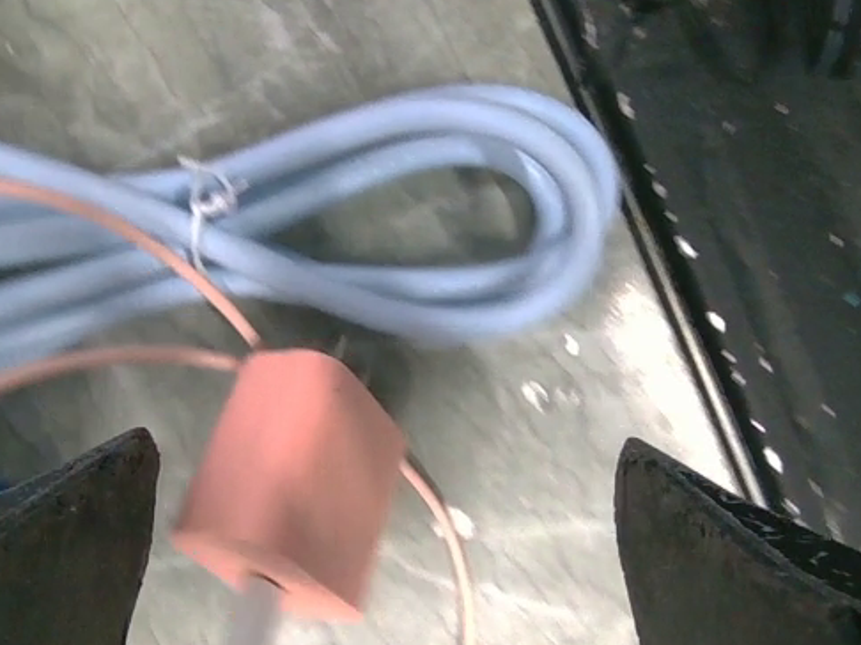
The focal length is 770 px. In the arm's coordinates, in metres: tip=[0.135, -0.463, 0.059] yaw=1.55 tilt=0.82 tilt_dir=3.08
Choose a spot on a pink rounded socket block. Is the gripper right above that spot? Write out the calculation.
Pink rounded socket block: at (296, 392)
Where the gripper would land: (386, 433)
Gap right in the picture ≈ -0.017 m
Gap up in the picture ≈ 0.011 m
Picture right, in the arm's axes = (cos(yaw), sin(yaw)) = (cos(1.55), sin(1.55)) = (0.021, 1.000)
Picture up, in the arm's axes = (-sin(yaw), cos(yaw)) = (-1.000, 0.021)
Move = gap right · picture right + gap up · picture up = -0.017 · (0.021, 1.000) + 0.011 · (-1.000, 0.021) = (-0.011, -0.017) m
New position = tip + move = (0.135, -0.463) + (-0.011, -0.017) = (0.124, -0.480) m
Distance to move = √((-0.011)² + (-0.017)²) = 0.02025 m
Lined up (within 0.02 m)? 0.02025 ≥ 0.02, so no
